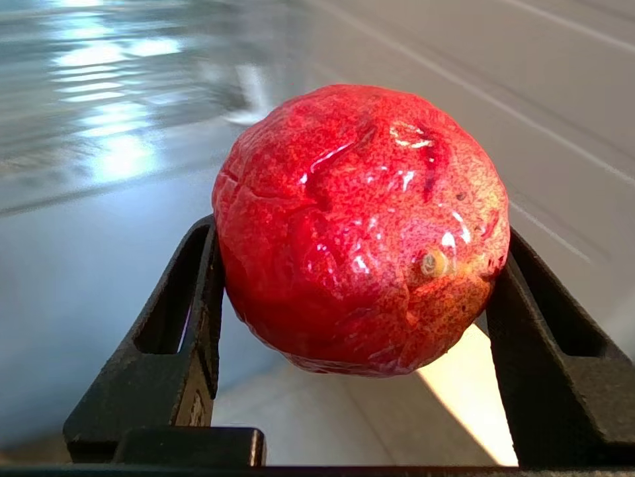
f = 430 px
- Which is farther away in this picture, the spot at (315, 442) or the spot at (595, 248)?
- The spot at (315, 442).
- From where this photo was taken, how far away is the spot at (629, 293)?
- 22.6 centimeters.
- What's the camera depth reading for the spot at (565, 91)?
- 21.8 centimeters.
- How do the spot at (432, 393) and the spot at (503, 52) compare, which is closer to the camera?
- The spot at (503, 52).
